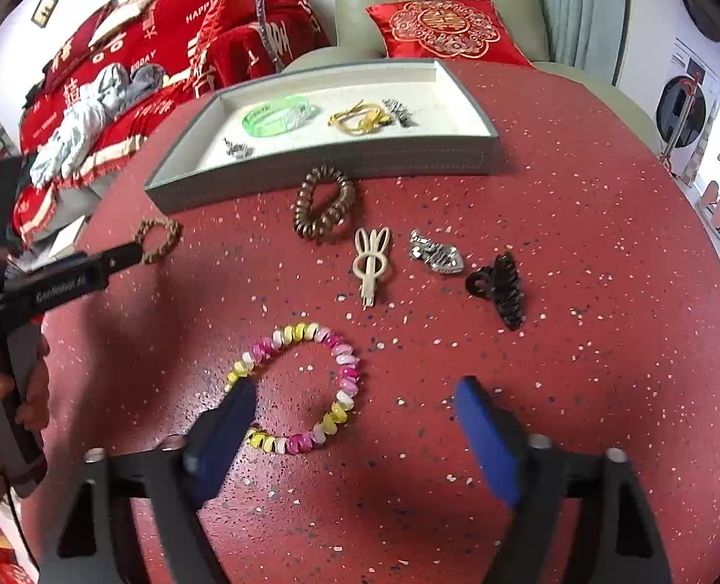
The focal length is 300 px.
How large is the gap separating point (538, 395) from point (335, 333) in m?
0.111

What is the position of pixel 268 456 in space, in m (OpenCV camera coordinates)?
(-0.045, 0.080, 0.127)

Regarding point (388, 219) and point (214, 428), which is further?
point (388, 219)

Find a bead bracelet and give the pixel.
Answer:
[297,389]

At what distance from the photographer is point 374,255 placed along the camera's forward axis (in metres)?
0.172

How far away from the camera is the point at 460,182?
0.675 ft

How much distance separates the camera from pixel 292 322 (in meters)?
0.162

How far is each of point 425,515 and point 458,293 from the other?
116 millimetres

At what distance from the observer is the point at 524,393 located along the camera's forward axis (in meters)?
0.128

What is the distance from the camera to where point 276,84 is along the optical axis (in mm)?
310

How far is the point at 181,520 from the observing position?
0.039m

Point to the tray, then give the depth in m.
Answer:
[326, 158], 0.196 m

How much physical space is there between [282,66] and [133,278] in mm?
749

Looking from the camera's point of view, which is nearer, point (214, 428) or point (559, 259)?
point (214, 428)

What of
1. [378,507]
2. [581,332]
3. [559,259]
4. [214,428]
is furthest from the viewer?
[559,259]

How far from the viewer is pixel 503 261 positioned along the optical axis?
5.03 inches

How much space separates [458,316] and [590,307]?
9.0 centimetres

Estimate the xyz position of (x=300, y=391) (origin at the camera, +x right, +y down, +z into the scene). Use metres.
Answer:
(-0.029, 0.049, 0.142)

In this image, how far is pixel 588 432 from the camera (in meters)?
0.111
